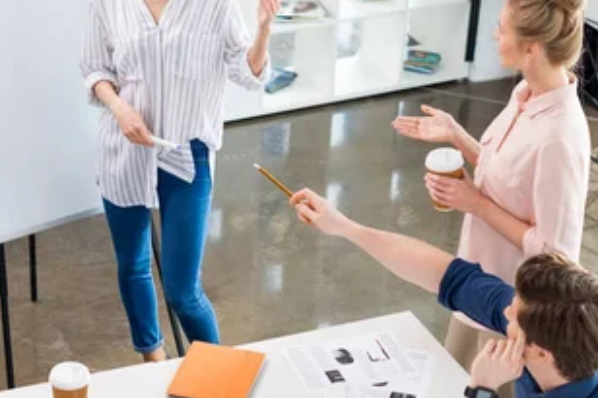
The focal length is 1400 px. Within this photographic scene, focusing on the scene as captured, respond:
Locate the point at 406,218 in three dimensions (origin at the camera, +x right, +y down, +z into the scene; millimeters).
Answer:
(414, 75, 5365)

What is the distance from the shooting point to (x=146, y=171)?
12.4ft

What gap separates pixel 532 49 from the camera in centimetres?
322

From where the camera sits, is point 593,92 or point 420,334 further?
point 593,92

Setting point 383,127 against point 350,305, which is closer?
point 350,305

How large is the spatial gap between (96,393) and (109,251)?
2.14 meters

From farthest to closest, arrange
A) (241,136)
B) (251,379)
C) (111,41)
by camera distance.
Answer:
(241,136) → (111,41) → (251,379)

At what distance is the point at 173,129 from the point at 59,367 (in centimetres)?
105

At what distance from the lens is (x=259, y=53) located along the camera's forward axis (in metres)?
3.74

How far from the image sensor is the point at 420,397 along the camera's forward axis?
3.05 m

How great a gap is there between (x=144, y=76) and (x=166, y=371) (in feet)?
3.13

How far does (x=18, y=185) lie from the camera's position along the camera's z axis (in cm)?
404

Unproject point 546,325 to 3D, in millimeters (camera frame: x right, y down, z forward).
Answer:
(475, 242, 2673)

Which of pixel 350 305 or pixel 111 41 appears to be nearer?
pixel 111 41

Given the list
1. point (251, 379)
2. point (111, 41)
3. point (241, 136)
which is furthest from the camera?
point (241, 136)

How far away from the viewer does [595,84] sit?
6.26m

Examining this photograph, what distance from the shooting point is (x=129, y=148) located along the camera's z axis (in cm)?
374

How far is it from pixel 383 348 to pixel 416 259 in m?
0.22

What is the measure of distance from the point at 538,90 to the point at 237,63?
2.87 feet

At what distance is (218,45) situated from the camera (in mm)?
3700

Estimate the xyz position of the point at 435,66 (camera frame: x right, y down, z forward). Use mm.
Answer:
(625, -603, 6395)

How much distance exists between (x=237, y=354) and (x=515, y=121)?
0.85 metres

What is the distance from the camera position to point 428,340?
3.25m
